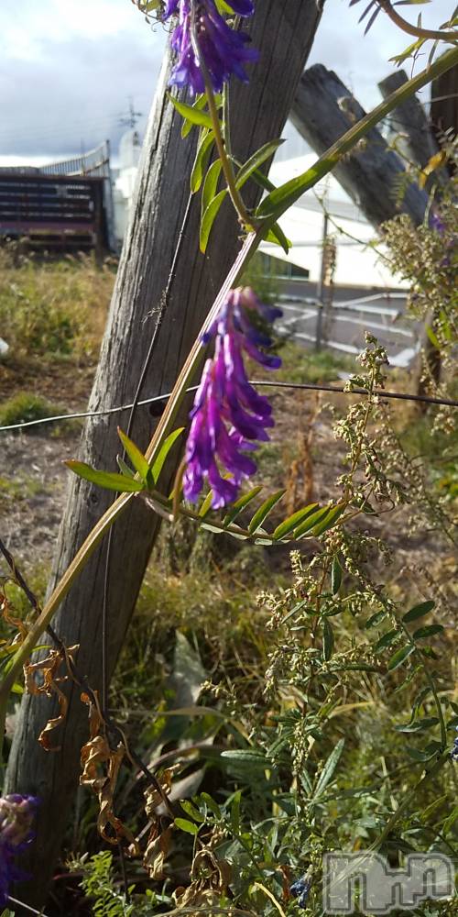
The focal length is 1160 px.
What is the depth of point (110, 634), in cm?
63.4
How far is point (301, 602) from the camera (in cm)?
46.3
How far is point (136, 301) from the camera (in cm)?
59.4
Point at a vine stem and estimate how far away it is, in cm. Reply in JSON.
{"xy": [219, 135], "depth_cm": 34.7}
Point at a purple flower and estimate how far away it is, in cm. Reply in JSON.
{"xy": [229, 401], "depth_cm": 32.9}
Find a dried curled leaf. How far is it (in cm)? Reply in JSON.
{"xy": [103, 778], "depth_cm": 46.5}
